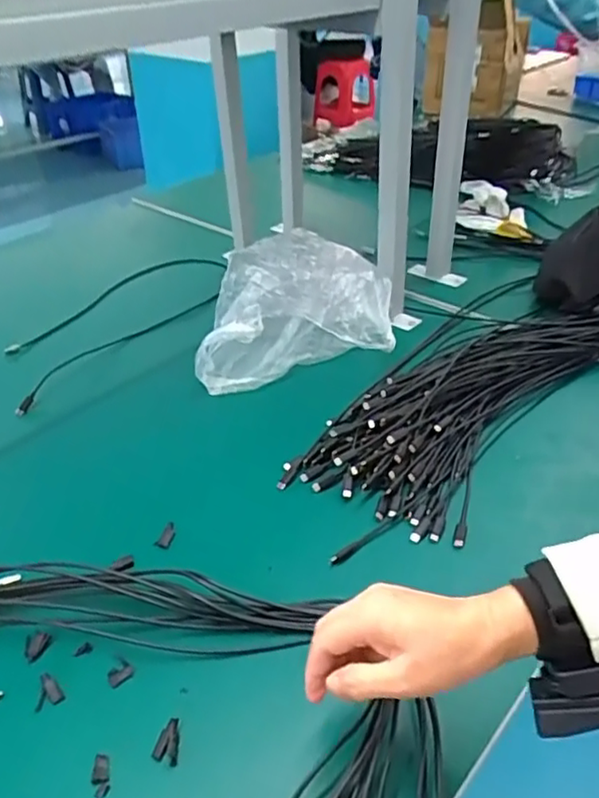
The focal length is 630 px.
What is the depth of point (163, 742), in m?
0.465
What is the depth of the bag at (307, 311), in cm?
88.4
